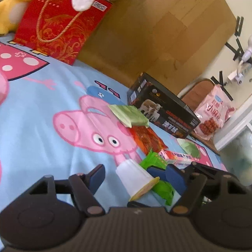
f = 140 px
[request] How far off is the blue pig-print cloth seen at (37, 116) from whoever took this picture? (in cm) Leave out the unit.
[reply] 16.6
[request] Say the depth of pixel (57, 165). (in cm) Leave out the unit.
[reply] 14.1
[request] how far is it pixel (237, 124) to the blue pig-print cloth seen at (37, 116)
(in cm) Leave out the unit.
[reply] 89.2
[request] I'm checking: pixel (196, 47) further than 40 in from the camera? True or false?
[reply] false
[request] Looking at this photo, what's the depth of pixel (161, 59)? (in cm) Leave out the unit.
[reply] 46.4
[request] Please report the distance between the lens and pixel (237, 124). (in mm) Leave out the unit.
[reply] 647
